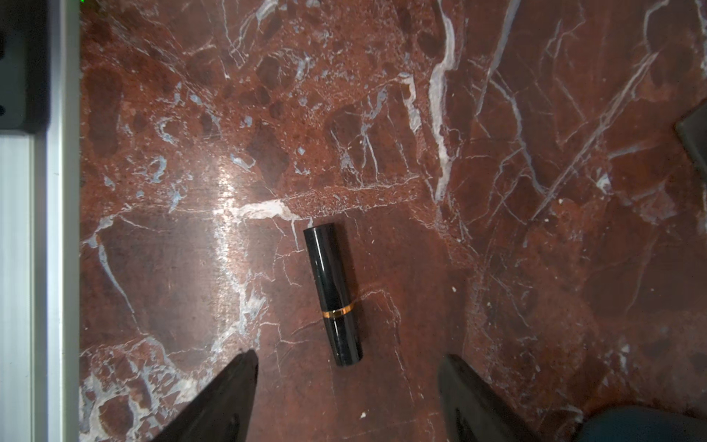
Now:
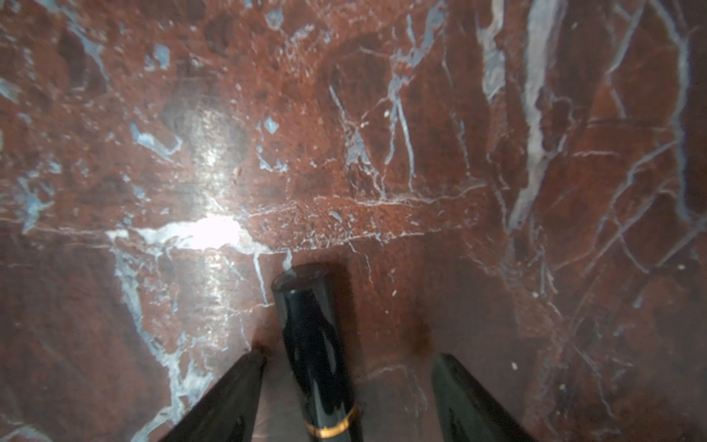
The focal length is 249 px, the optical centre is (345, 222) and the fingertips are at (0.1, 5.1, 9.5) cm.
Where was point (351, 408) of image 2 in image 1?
[350, 302]
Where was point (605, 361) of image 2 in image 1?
[513, 285]
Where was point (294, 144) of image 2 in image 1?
[313, 159]
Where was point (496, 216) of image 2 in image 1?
[427, 193]
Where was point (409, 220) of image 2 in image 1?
[378, 197]
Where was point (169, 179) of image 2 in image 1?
[247, 181]
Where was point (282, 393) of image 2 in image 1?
[309, 310]
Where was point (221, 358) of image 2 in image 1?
[271, 286]
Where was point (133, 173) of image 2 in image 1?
[229, 178]
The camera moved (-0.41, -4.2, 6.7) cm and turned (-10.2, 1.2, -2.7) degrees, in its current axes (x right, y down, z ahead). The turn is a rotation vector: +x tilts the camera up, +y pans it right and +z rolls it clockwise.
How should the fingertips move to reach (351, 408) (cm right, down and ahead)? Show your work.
In image 1: (350, 302)
Lens distortion: small
Corrected for the turn = (350, 302) rotated by (10.2, -1.2, 2.7) degrees = (342, 255)
Parallax in y = 255 − 408 = -153 px
Pixels from centre = 255 − 222 = 33 px
Depth = (focal length × move down − pixels from centre × move ahead) / parallax = (249 × (-4.2) − 33 × 6.7) / (-153) = (-1045.8 − 221.1) / (-153) = -1266.9 / (-153) = 8.3 cm
Right of the camera ≈ 0.2 cm
Down from the camera ≈ 5.8 cm
Offset = (right, down, depth) − fingertips = (0.2, 5.8, 8.3) − (0.1, 5.1, 9.5) = (0.1, 0.7, -1.2) cm
Would the fingertips close on that exact spot? yes
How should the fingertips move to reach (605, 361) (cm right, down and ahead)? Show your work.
In image 1: (513, 285)
Lens distortion: small
Corrected for the turn = (513, 285) rotated by (10.2, -1.2, 2.7) degrees = (499, 246)
Parallax in y = 246 − 361 = -115 px
Pixels from centre = 246 − 222 = 24 px
Depth = (focal length × move down − pixels from centre × move ahead) / parallax = (249 × (-4.2) − 24 × 6.7) / (-115) = (-1045.8 − 160.8) / (-115) = -1206.6 / (-115) = 10.5 cm
Right of the camera ≈ 11.0 cm
Down from the camera ≈ 5.5 cm
Offset = (right, down, depth) − fingertips = (11.0, 5.5, 10.5) − (0.1, 5.1, 9.5) = (10.9, 0.4, 1.0) cm
Would the fingertips close on that exact spot? no
